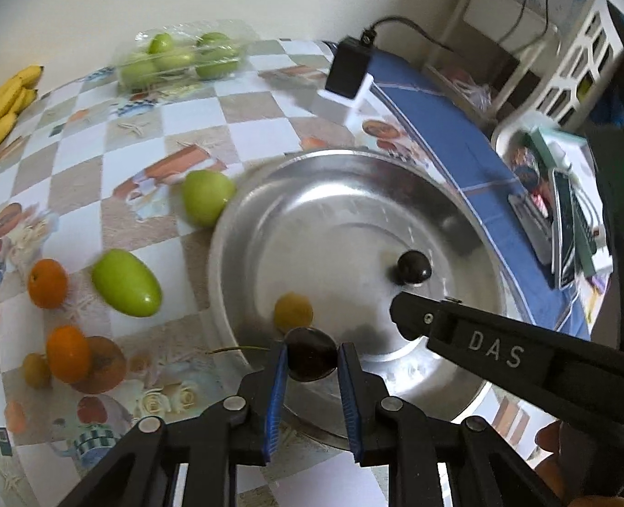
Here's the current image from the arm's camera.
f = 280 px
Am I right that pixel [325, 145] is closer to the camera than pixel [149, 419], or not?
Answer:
No.
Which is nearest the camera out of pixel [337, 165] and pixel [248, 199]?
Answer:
Pixel [248, 199].
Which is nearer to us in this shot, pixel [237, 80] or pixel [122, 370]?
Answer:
Pixel [122, 370].
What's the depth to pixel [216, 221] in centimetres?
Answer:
Around 18.4 centimetres.
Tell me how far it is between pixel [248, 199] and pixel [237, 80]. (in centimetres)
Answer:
Around 22.6 centimetres.
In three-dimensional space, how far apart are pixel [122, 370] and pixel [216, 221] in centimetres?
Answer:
Around 12.1 centimetres.
